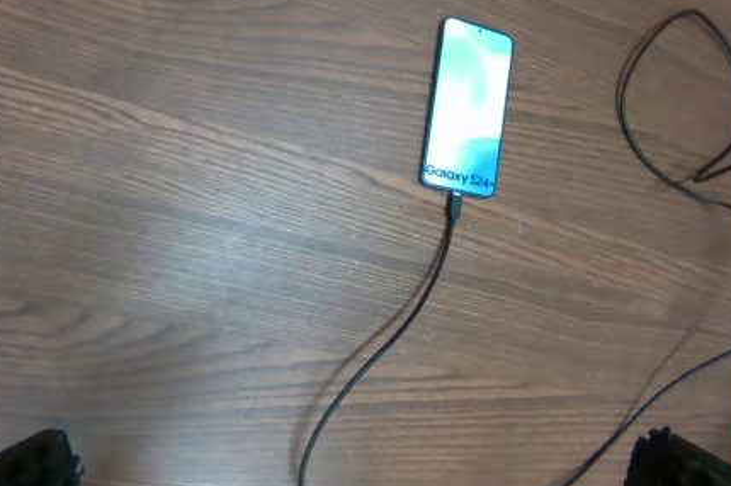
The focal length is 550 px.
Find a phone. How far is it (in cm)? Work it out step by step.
Location: (461, 163)
Edge pixels: (457, 190), (479, 27)
Span in pixels = sqrt((479 - 457)**2 + (190 - 27)**2) = 164 px
True span ~ 15.2 cm
Depth = focal length * true span / span in pixels = 550 * 15.2 / 164 = 51.0 cm
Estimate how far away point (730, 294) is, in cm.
62.2
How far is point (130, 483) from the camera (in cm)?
41.9
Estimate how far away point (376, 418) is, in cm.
48.3
